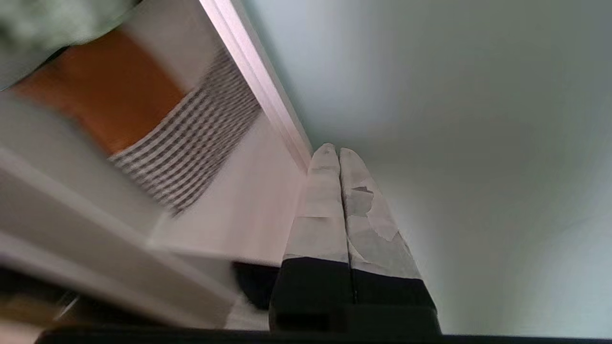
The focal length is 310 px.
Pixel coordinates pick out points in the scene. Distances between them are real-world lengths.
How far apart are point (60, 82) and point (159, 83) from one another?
6.56 inches

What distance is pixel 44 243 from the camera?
1.873ft

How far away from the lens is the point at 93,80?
1.744ft

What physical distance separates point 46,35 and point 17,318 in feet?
1.88

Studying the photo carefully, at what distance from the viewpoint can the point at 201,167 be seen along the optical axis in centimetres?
74.3

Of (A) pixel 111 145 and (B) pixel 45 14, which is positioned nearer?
(B) pixel 45 14

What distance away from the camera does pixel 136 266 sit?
0.74 m

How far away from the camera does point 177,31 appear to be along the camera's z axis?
2.126 feet

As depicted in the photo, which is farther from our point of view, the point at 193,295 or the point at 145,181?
the point at 193,295

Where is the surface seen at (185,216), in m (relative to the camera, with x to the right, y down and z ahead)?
(-0.301, 0.106, 0.750)

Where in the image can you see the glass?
[453, 143]

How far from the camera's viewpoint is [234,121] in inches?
31.82

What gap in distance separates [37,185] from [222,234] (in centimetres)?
35.1

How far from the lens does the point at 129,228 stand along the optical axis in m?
0.70

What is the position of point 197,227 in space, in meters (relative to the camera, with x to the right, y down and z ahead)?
(-0.261, 0.126, 0.718)

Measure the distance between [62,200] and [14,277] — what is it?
22.0 cm

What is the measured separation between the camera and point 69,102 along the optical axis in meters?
0.52

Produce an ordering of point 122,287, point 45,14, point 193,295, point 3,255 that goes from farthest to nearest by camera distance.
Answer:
point 193,295 > point 122,287 > point 3,255 > point 45,14
